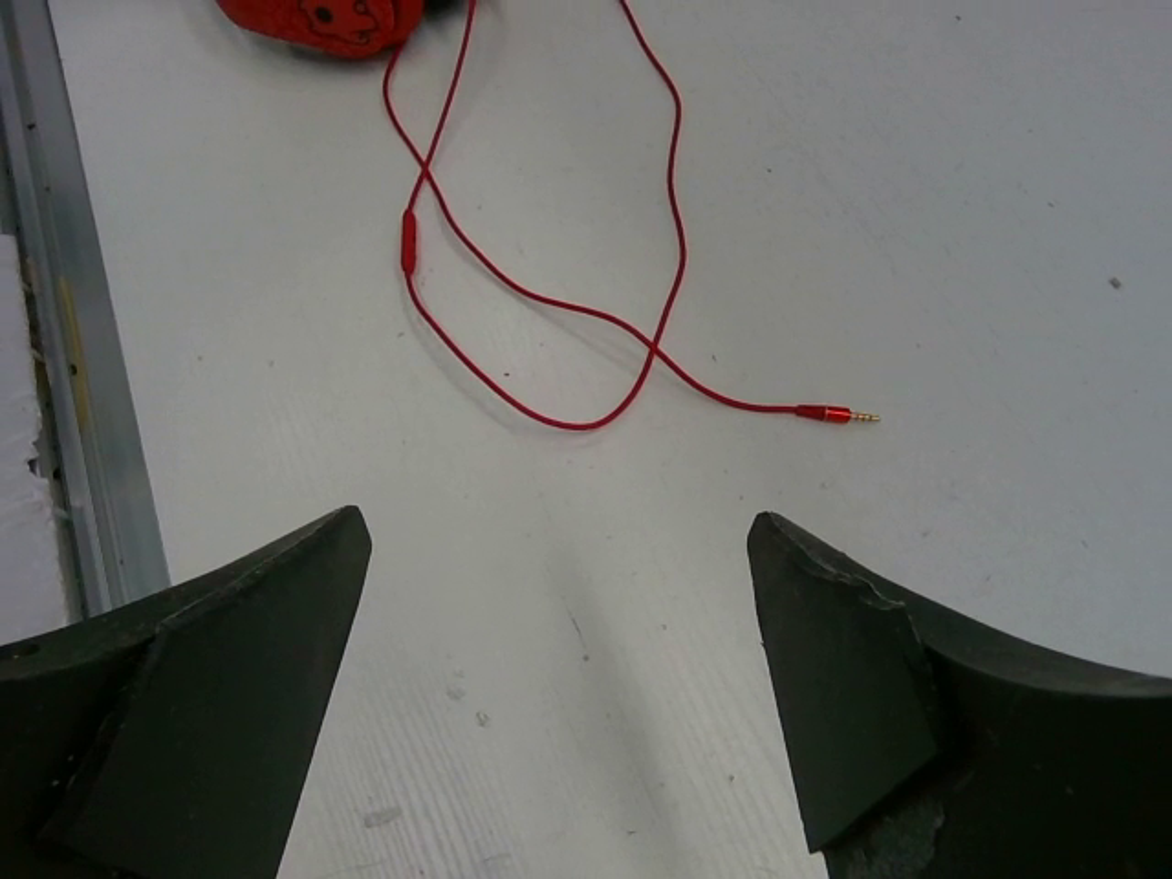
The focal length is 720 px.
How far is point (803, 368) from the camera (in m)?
0.347
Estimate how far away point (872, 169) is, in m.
0.397
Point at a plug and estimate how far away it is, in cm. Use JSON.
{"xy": [834, 414], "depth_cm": 33.4}
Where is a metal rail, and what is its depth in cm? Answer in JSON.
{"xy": [55, 330], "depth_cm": 37.1}
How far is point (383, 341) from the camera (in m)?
0.361
